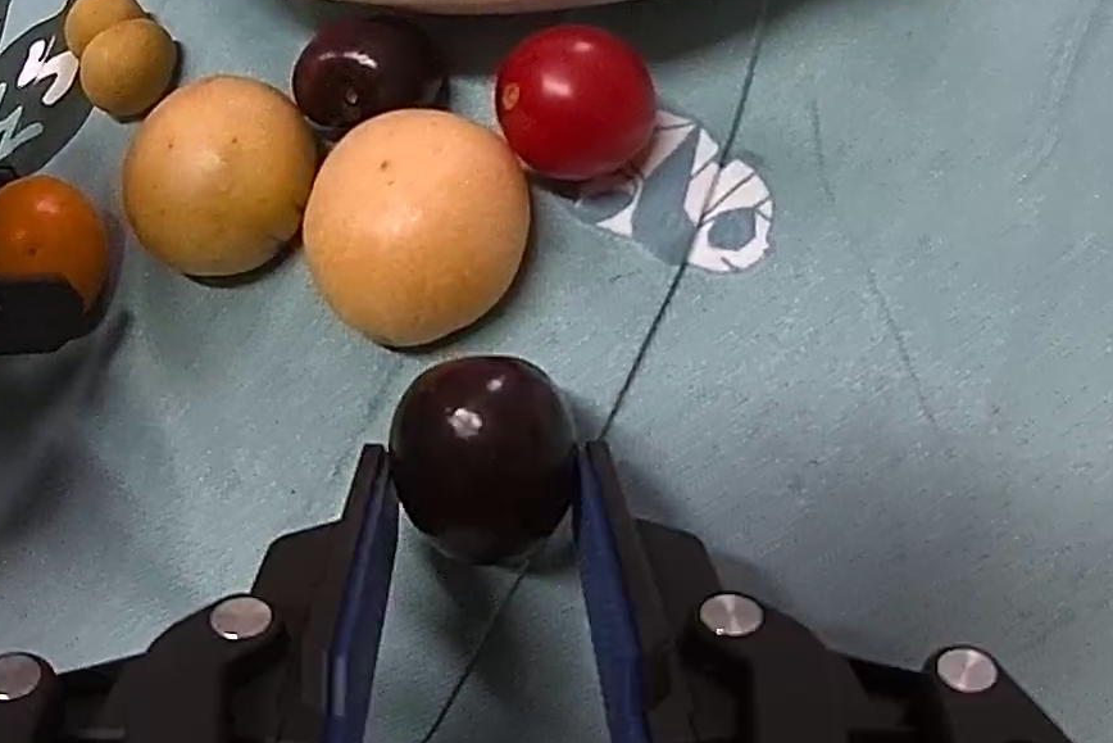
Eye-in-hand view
The red tomato at (573, 87) or the tan round fruit at (417, 214): which is more compact in the real world?

the red tomato

Answer up or down. In the frame, which way is the red tomato at (573, 87) from the tan round fruit at (417, 214)?

up

